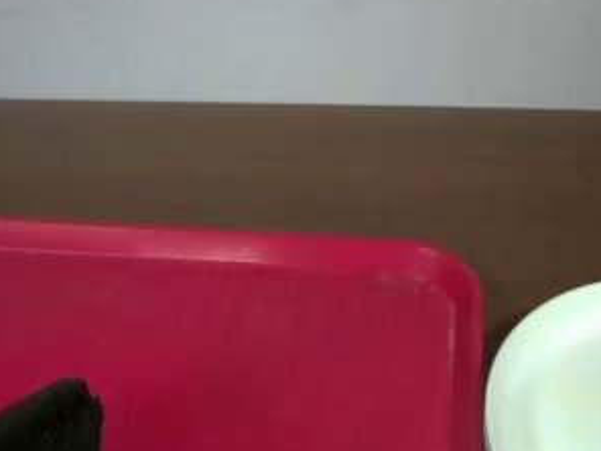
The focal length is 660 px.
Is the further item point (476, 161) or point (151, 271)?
point (476, 161)

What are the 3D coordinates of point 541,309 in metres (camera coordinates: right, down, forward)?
(0.121, 0.043, 0.321)

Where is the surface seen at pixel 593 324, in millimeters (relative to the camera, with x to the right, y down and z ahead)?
(151, 51, 324)

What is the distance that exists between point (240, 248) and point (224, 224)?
4.9cm

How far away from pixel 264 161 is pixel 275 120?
7.9 cm

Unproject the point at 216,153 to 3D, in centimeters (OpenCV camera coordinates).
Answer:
(-6.7, -6.1, 56.3)

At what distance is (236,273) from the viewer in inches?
16.50

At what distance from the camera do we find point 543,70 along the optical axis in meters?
0.579

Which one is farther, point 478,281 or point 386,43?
point 386,43

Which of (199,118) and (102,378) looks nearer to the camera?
(102,378)

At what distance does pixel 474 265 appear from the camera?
1.332 feet

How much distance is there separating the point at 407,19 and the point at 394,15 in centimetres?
1.2

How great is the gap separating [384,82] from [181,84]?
197 millimetres

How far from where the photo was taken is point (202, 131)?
60.5 centimetres

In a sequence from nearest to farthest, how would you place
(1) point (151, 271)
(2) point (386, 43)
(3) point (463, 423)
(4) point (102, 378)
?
(3) point (463, 423)
(4) point (102, 378)
(1) point (151, 271)
(2) point (386, 43)

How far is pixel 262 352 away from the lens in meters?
0.359

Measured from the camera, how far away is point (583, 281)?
0.382 meters

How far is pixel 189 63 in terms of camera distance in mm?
643

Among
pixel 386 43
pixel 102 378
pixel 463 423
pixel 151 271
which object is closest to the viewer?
pixel 463 423

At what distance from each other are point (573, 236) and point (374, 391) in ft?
0.614

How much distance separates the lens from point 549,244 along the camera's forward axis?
417 millimetres

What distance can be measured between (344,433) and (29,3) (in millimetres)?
519

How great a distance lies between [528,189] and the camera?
1.564ft
